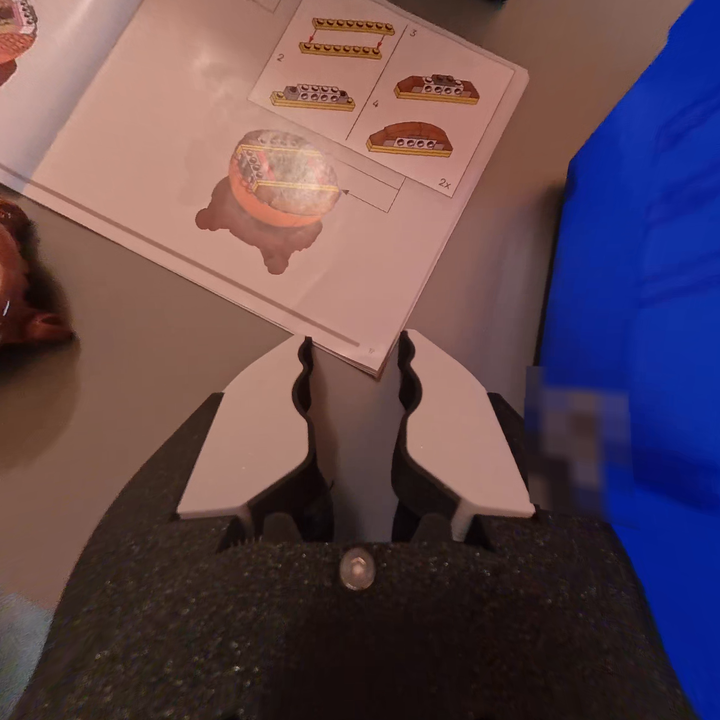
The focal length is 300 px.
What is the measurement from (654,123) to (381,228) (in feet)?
0.324

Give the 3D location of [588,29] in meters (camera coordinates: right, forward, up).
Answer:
(0.120, 0.159, 0.174)

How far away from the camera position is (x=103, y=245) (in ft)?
0.487

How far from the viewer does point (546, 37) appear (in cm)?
15.8

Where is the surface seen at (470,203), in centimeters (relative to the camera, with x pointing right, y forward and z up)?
(5.5, 15.2, 7.8)

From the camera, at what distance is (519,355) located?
5.77 inches

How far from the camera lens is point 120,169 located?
151 mm

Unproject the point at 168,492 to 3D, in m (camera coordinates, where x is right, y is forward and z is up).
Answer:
(-0.041, 0.064, -0.028)

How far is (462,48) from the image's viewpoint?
0.517 ft

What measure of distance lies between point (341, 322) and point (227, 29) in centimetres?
16.5

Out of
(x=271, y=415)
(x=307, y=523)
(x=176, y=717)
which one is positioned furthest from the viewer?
(x=307, y=523)

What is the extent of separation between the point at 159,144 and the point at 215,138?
28mm

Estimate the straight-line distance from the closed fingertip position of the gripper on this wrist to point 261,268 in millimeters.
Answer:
58

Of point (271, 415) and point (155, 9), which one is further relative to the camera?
point (155, 9)

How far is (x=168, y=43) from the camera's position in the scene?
156 millimetres

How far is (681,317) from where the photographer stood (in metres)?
0.072

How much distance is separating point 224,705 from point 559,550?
0.057 m

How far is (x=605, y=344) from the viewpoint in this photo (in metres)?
0.095

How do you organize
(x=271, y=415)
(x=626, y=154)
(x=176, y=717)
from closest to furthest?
1. (x=176, y=717)
2. (x=271, y=415)
3. (x=626, y=154)

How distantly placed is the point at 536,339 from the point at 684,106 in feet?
0.287

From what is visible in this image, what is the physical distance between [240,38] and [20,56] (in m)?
0.104

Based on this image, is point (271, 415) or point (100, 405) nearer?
point (271, 415)

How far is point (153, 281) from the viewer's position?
14.7 centimetres

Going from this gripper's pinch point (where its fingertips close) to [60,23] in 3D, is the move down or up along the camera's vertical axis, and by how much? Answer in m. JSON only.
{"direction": "up", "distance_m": 0.154}

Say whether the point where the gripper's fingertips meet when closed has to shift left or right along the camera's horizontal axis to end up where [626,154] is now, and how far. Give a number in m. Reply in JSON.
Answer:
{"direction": "right", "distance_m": 0.094}

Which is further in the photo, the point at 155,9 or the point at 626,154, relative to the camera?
the point at 155,9

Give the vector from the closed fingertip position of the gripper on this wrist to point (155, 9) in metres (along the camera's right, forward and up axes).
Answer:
(-0.105, 0.014, 0.172)
